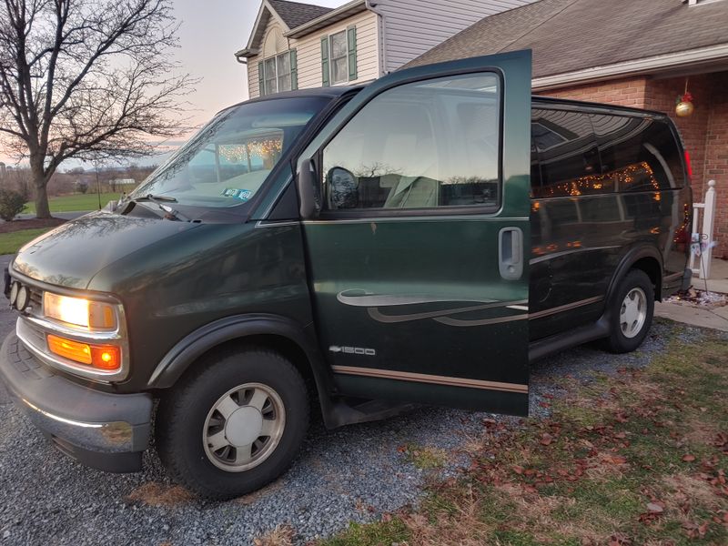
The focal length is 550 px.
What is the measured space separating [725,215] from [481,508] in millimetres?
8413

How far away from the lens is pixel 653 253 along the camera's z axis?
4852 mm

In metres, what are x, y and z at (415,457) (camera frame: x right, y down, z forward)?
(0.30, 1.09, 3.27)

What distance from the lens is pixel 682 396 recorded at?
13.2 ft

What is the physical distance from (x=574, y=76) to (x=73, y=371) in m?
8.23

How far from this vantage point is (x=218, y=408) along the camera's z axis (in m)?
2.74

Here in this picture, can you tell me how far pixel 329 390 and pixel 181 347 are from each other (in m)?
0.88

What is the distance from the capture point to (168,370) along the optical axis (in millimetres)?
2525

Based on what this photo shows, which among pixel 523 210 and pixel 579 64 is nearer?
pixel 523 210

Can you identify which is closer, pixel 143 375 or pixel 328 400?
pixel 143 375

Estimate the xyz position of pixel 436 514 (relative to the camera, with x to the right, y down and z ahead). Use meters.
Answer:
(0.36, 1.19, 2.72)

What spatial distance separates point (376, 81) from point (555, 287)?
1974 mm

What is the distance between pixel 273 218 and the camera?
285cm

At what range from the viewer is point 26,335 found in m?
3.05

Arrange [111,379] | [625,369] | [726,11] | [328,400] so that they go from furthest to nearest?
[726,11]
[625,369]
[328,400]
[111,379]

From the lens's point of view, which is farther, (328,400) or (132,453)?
(328,400)

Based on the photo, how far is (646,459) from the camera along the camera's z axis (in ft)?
10.5

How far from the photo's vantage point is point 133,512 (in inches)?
110

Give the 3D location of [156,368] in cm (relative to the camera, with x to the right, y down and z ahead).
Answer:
(-95, 43, 253)

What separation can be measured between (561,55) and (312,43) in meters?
10.6

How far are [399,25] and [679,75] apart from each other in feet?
32.3

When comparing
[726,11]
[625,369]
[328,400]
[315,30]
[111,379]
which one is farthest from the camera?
[315,30]

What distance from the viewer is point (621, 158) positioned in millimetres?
4512
